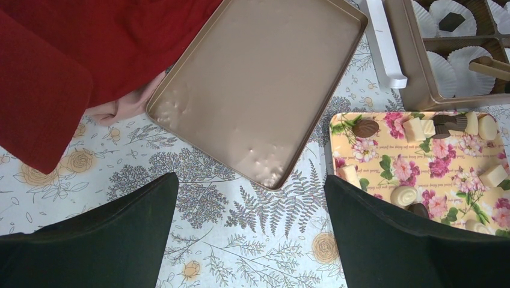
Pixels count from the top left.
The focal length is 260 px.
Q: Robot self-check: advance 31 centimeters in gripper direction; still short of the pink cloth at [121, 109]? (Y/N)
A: N
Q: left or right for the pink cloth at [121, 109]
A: left
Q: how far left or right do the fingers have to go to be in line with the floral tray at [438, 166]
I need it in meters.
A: right: 0.279
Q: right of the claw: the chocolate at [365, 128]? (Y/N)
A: Y
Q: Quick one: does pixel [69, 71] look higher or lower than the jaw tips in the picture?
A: higher
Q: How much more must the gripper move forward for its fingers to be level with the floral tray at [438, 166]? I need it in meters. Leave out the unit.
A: 0.147
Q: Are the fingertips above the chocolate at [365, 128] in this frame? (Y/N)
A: N
